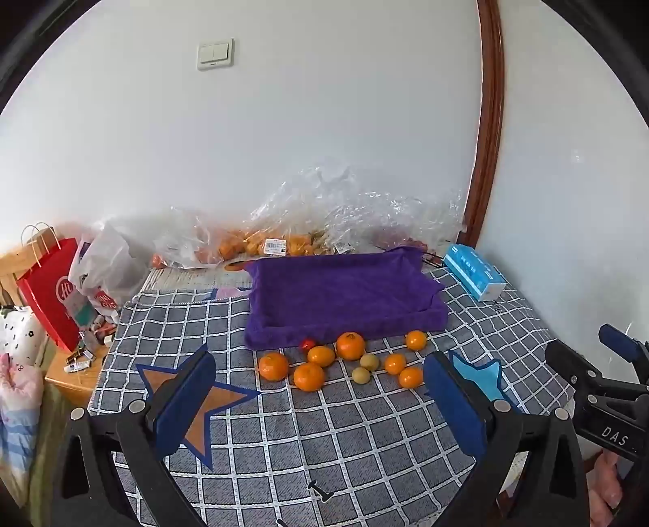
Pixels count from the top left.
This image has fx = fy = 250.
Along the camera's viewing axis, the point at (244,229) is 0.592 metres out.
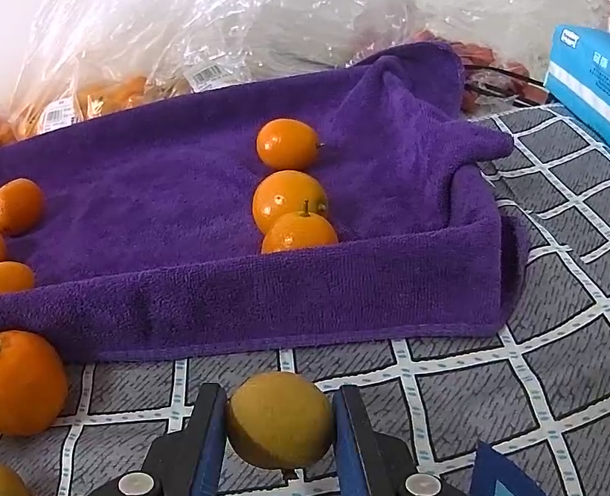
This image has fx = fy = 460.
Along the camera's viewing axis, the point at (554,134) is 0.261 metres out.
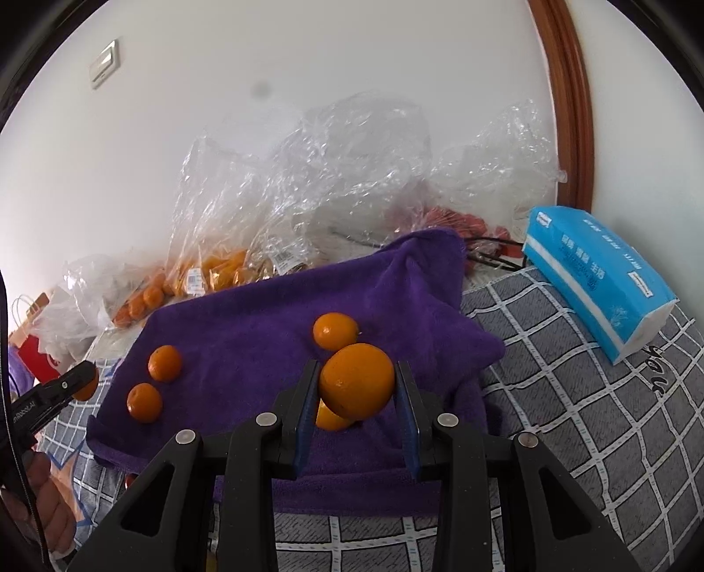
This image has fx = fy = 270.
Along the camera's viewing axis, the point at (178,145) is 0.321 metres out.
